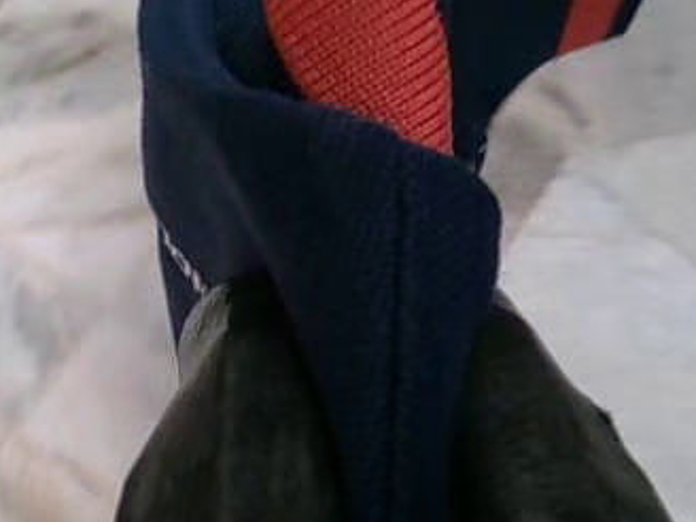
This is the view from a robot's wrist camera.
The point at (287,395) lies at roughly 6 centimetres from the camera.
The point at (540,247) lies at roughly 88 centimetres from the camera.
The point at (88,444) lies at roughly 73 centimetres from the camera.
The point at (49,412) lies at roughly 74 centimetres from the camera.
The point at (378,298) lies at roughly 6 centimetres from the camera.
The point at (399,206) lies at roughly 6 centimetres from the camera.
